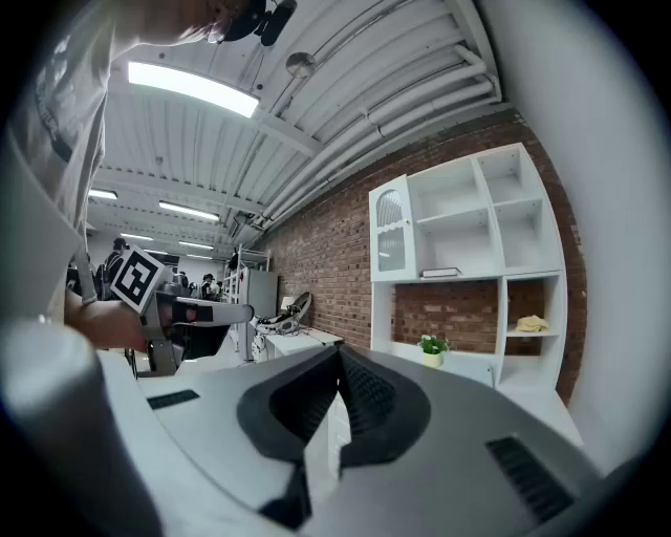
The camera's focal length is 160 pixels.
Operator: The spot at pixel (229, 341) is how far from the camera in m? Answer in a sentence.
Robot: Measured from the camera, the spot at pixel (229, 341) is 2.93 m away.
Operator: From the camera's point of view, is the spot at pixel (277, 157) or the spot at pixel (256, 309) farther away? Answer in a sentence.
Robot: When the spot at pixel (256, 309) and the spot at pixel (277, 157) are compared by camera distance, the farther is the spot at pixel (256, 309).
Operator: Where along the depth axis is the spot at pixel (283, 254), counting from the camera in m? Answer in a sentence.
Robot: From where the picture was taken, the spot at pixel (283, 254) is about 2.73 m away.
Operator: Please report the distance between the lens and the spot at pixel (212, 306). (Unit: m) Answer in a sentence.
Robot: In camera coordinates, the spot at pixel (212, 306) has a depth of 0.17 m.
